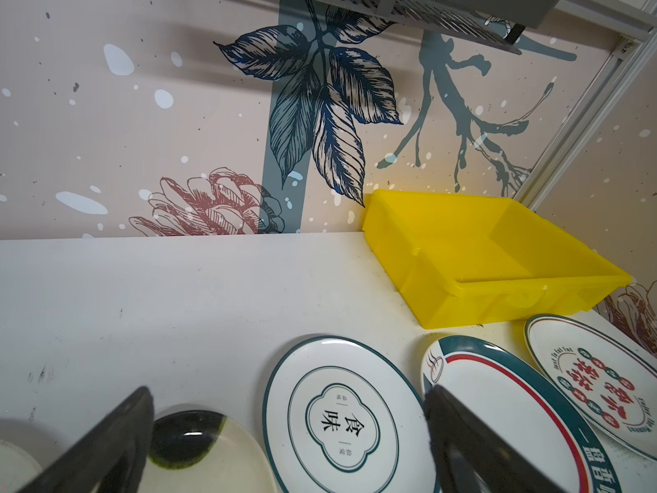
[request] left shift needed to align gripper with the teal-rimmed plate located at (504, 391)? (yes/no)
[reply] No
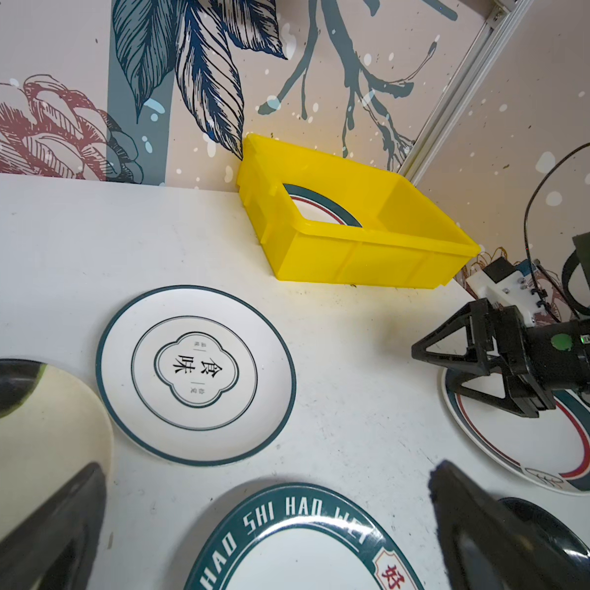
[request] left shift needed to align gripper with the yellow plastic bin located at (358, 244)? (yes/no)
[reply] No
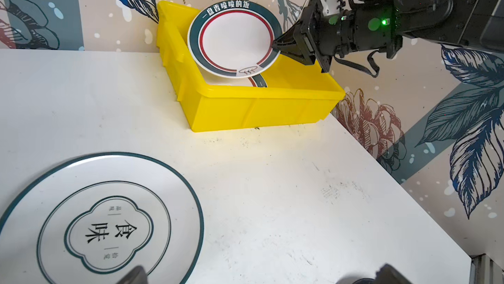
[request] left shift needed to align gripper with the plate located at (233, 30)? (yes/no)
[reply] Yes
